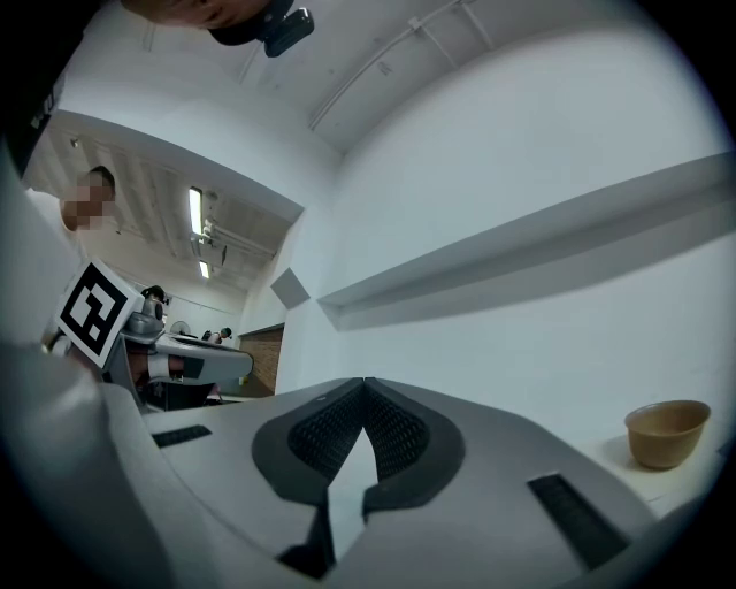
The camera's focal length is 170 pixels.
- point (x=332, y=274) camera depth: 0.871 m
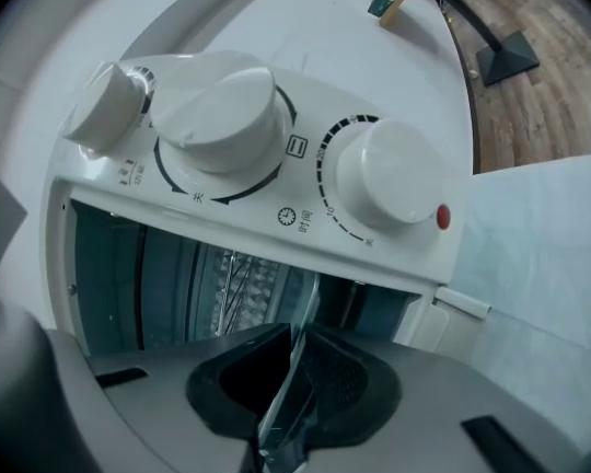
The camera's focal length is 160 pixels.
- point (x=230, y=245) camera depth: 0.068 m
